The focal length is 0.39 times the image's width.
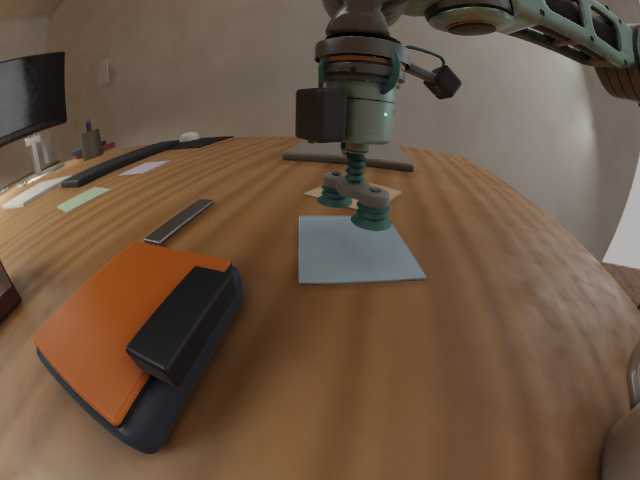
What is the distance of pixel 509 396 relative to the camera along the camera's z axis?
0.091 metres

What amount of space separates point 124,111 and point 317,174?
6.364ft

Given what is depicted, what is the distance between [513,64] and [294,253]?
4.974 ft

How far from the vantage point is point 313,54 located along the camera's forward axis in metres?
1.014

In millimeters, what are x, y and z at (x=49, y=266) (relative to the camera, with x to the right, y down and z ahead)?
(-308, 30, 160)

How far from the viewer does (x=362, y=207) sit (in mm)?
180

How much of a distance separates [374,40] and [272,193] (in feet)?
0.814

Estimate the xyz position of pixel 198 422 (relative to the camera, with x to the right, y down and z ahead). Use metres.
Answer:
(-0.057, 0.085, 0.085)

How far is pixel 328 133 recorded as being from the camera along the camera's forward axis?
0.475ft

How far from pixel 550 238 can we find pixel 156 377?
17.69 inches

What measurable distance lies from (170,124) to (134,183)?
1.289 m

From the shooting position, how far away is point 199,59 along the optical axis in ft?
3.556

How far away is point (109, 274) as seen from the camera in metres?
0.117

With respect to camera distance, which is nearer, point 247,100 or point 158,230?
point 158,230

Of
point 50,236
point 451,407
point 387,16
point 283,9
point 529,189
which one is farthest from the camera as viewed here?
point 529,189

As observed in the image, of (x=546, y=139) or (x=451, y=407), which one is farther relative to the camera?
(x=546, y=139)

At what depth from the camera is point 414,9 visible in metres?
0.119

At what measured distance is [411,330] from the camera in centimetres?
14.1

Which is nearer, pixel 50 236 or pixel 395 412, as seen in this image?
pixel 395 412

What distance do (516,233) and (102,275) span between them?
1.420 feet

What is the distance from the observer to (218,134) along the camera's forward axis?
51.91 inches

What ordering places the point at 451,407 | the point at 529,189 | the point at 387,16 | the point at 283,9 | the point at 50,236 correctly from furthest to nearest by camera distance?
the point at 529,189, the point at 283,9, the point at 50,236, the point at 387,16, the point at 451,407

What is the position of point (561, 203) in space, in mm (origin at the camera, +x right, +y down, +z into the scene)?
(1583, -239, 1071)
